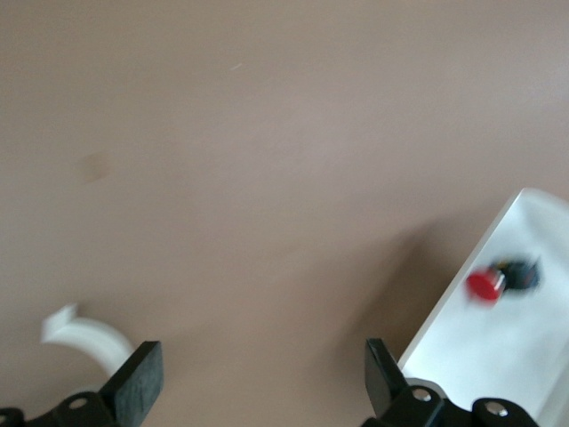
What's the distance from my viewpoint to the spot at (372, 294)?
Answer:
51.1 centimetres
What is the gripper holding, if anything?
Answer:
Nothing
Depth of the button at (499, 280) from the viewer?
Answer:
39.5 centimetres
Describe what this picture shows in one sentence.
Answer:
A robot gripper's two black fingers are open above a plain brownish surface, with a white container holding a small red and black object on the right and a curved white piece at the lower left.
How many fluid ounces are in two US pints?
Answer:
32 fluid ounces
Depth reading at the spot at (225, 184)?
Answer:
45.1 centimetres
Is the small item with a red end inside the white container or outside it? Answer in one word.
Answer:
Inside
